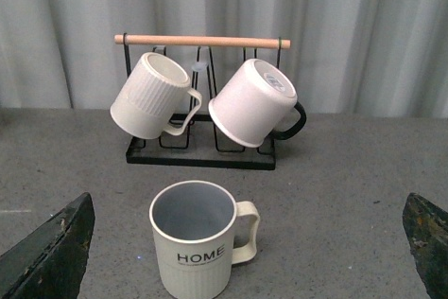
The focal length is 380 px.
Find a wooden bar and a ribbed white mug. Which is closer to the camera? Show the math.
Wooden bar: at (154, 40), depth: about 54.8 cm
Ribbed white mug: at (194, 213), depth: about 41.7 cm
Depths: 41.7 < 54.8
Answer: ribbed white mug
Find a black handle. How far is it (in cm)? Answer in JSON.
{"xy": [278, 134], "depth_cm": 54.4}
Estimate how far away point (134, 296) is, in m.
0.384
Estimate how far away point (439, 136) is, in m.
0.642
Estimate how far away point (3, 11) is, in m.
0.606
